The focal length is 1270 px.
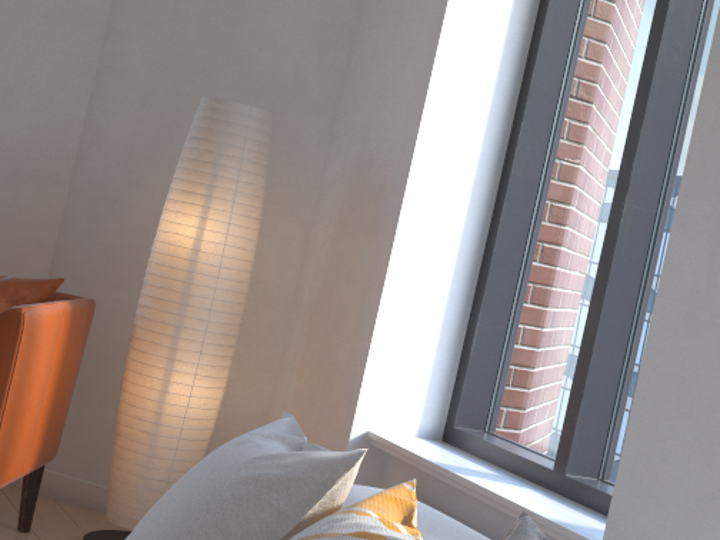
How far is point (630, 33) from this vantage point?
3.92 meters

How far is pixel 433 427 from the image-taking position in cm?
419

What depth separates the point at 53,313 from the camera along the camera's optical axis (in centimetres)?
387

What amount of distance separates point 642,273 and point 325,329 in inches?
47.0

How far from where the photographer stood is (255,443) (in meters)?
2.17

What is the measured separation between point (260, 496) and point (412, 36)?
2529 millimetres

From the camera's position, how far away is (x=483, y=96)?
4.13 m

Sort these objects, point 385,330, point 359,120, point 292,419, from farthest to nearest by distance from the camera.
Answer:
point 359,120 > point 385,330 > point 292,419

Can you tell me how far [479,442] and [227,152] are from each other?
1252 mm

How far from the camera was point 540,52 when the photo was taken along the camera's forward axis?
415 cm

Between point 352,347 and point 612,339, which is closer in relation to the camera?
point 612,339

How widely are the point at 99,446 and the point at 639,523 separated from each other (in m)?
2.58

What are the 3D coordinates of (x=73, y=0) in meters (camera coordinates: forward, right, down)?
(4.85, -1.08, -1.02)

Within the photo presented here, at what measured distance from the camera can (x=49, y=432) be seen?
4115 millimetres

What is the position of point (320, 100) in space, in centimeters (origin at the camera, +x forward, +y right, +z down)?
(464, -14, -62)

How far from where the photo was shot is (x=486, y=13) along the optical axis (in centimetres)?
410

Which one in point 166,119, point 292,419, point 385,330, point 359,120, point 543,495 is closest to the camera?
point 292,419

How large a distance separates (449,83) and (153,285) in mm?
1174

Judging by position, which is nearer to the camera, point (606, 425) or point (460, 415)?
point (606, 425)

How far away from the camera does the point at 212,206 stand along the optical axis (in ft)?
13.7

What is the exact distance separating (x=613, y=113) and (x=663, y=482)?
4.97 ft

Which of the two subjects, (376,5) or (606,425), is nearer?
(606,425)

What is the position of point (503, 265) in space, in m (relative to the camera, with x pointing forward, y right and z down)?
(4.17, 0.48, -0.02)
